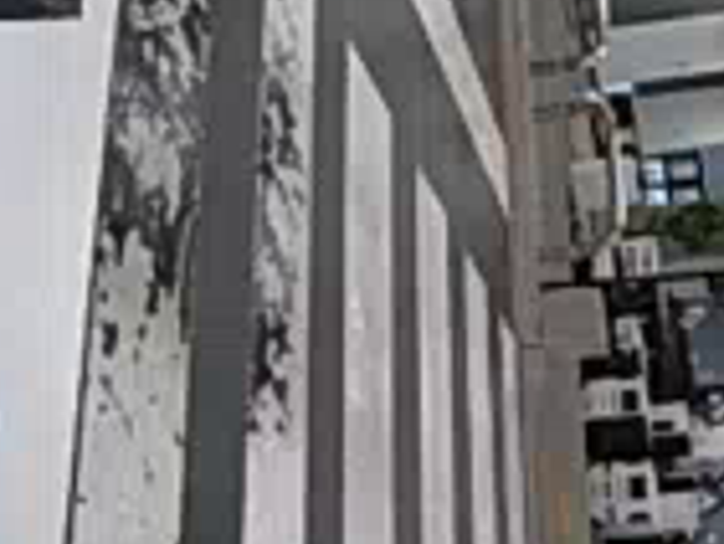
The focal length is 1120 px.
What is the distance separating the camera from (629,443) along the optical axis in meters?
9.272

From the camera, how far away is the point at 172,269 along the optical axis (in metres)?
2.469

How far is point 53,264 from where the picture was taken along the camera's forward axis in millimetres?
615

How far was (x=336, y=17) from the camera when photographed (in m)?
3.891

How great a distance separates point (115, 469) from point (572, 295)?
529.0 centimetres

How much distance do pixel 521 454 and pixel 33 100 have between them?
6.168 meters

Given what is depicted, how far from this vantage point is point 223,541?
99.31 inches

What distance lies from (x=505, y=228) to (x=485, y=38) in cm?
124.4

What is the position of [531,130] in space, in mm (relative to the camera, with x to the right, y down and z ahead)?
(1123, -924, 7298)

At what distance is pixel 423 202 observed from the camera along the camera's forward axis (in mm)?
4813

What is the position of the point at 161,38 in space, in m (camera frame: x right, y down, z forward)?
(-0.435, -0.515, 2.556)

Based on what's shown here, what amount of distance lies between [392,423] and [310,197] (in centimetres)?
96.0

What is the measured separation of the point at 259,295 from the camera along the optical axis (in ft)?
9.601

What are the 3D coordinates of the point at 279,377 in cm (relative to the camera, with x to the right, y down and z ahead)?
(-21.0, 28.1, 298.7)

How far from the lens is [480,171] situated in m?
6.214

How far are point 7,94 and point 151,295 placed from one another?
1781 mm

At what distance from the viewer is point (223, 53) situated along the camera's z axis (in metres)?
2.872
